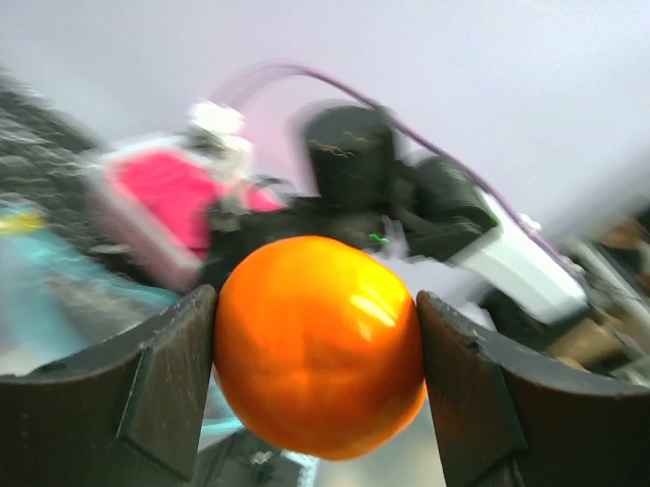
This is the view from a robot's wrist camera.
Depth of the orange fruit at x=320, y=345 from the viewer?
12.4 centimeters
Tell me how far into the scene the spot at pixel x=82, y=67 sits, measured from the camera.
68.4 centimeters
Who's closer to the camera, the spot at pixel x=437, y=217 or the spot at pixel x=393, y=292?
the spot at pixel x=393, y=292
What is the depth value of the spot at pixel x=545, y=473?
6.4 centimeters
how far away is the spot at pixel x=367, y=337 from the camera in this shot
12.4 centimeters
Checking: how far is the spot at pixel x=568, y=219 from my camera right now?
68.4 centimeters
Depth of the spot at pixel x=312, y=272 from the viewer?
13.2 centimeters
